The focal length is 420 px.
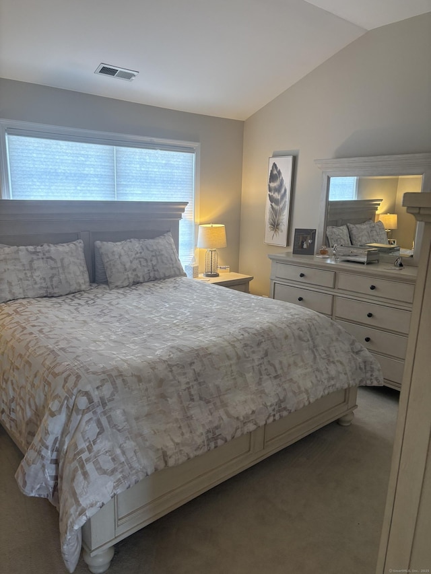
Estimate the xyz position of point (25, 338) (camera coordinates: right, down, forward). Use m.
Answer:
(-0.96, 0.26, 2.13)

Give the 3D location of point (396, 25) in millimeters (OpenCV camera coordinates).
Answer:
(1409, -2028, 3289)

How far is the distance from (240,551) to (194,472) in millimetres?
369

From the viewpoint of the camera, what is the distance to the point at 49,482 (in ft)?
5.36

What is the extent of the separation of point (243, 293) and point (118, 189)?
1.59 metres

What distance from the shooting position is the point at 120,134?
3.75 meters

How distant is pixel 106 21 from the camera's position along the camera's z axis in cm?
276

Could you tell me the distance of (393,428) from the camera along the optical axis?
2742 mm

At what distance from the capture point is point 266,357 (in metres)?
2.24

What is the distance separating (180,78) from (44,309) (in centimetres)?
231

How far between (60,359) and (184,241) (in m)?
2.76

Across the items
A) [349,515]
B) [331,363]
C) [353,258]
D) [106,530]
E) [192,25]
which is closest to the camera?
[106,530]

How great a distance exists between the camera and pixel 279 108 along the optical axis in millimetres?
4297

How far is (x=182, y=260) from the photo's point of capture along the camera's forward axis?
4.48 m

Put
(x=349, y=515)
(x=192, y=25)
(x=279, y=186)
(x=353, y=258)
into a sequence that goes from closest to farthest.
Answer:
(x=349, y=515) → (x=192, y=25) → (x=353, y=258) → (x=279, y=186)

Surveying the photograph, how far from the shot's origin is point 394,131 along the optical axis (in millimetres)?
3430

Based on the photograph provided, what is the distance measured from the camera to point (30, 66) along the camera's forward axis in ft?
9.95

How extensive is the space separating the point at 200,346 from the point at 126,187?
2.33 m

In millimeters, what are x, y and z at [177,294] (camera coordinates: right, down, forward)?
(-280, 55, 3119)

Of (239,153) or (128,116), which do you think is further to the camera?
(239,153)

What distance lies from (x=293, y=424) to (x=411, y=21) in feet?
10.1

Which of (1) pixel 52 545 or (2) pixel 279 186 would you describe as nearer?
(1) pixel 52 545
